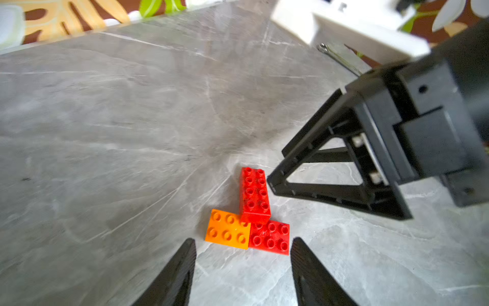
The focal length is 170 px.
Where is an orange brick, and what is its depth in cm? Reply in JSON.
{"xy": [228, 232], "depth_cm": 18.9}
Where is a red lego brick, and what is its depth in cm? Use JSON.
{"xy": [255, 213], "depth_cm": 18.7}
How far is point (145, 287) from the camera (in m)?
0.172
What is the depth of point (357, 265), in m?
0.226
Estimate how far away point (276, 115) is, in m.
0.307
